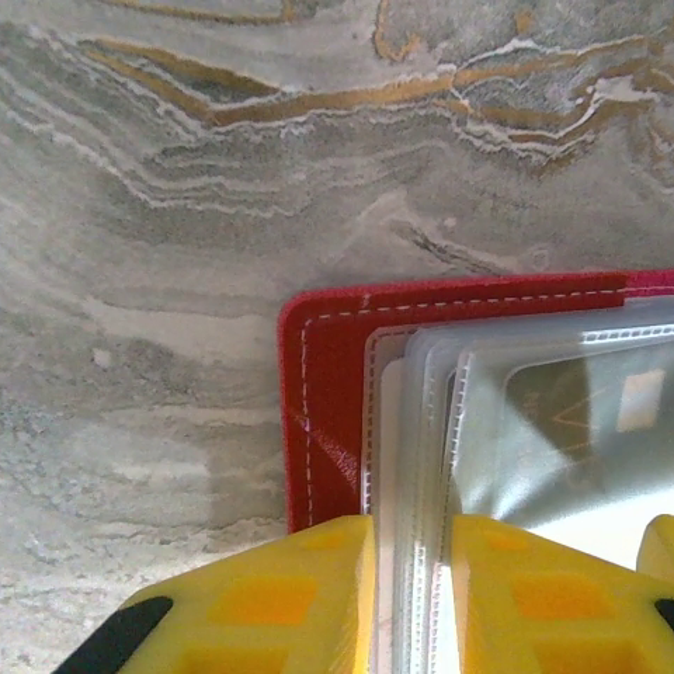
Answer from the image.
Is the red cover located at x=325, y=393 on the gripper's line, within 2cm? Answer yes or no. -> No.
